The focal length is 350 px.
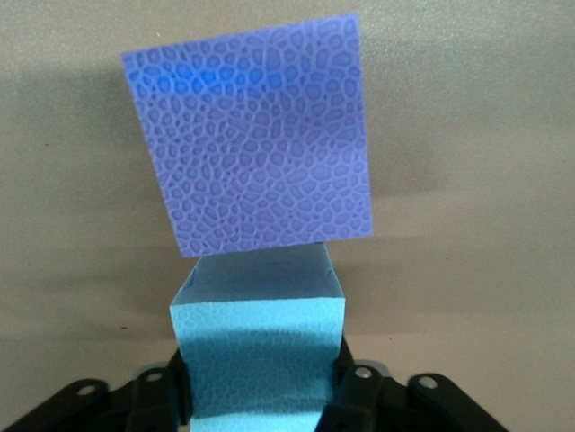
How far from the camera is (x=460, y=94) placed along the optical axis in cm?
14.2

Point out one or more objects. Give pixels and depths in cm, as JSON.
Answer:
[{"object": "light sky-blue matte cube", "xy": [259, 346], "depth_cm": 12.0}, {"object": "violet-purple matte cube", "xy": [250, 140], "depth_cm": 9.2}]

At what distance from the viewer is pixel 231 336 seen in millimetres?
118

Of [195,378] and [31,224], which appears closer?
[195,378]

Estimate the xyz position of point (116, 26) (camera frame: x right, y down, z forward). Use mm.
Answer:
(-68, -75, 136)

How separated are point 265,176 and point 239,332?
0.055 meters

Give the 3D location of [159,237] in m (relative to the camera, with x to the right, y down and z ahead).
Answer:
(-0.065, 0.010, 0.172)

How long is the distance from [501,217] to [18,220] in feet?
0.771

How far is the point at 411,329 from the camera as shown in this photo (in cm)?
19.2

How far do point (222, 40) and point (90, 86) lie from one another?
0.092 meters

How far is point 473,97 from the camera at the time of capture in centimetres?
14.2

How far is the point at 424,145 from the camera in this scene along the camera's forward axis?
0.151m

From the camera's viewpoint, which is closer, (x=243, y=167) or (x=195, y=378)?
(x=243, y=167)

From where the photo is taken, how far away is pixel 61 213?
0.554 ft

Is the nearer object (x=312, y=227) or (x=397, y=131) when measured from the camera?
(x=312, y=227)

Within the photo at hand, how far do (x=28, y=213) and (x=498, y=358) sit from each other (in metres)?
0.264

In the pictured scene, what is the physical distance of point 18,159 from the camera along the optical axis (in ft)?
0.520

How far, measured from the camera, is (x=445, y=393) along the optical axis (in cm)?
10.1
